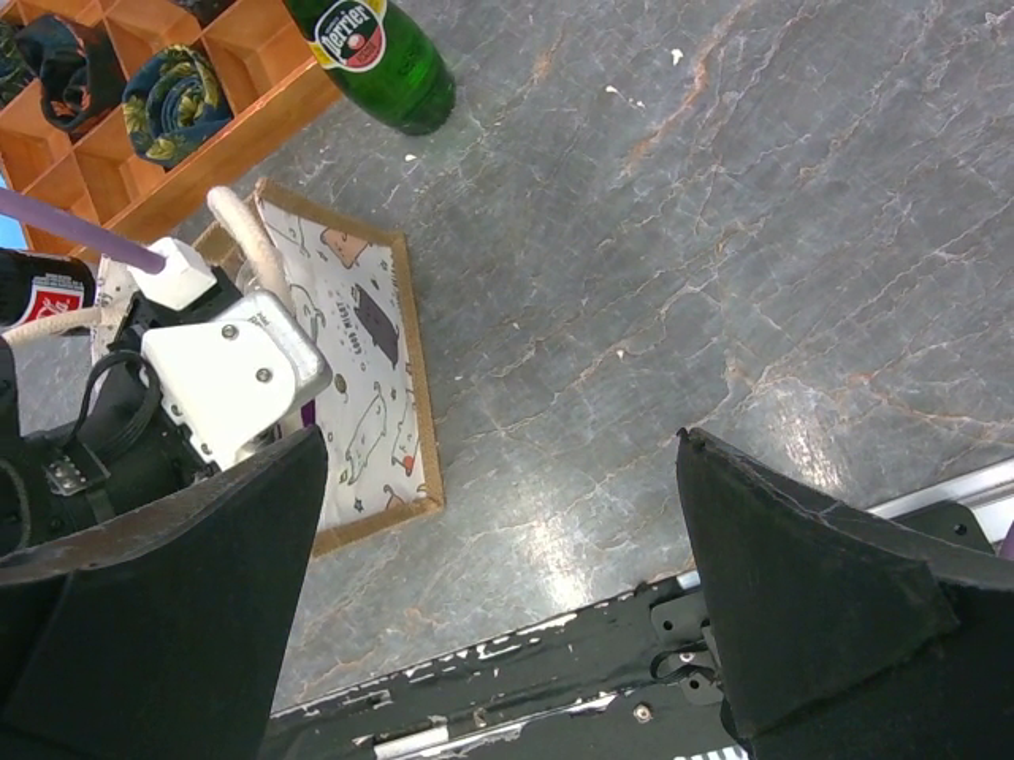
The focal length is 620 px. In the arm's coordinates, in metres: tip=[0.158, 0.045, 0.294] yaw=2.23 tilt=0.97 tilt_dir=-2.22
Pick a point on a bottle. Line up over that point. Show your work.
Bottle: pixel (377, 56)
Where the gripper would land: (654, 418)
Gap right in the picture ≈ -0.152 m
Gap up in the picture ≈ 0.227 m
Picture right, in the arm's axes = (cos(yaw), sin(yaw)) = (cos(2.23), sin(2.23)) = (-0.612, 0.790)
Picture up, in the arm's axes = (-sin(yaw), cos(yaw)) = (-0.790, -0.612)
Move = gap right × picture right + gap up × picture up = -0.152 × (-0.612, 0.790) + 0.227 × (-0.790, -0.612) = (-0.086, -0.259) m
New position = tip + move = (0.158, 0.045) + (-0.086, -0.259) = (0.072, -0.214) m
Length of the move = √((-0.086)² + (-0.259)²) = 0.273 m
Already lined up (within 0.02 m)? 0.273 ≥ 0.02, so no
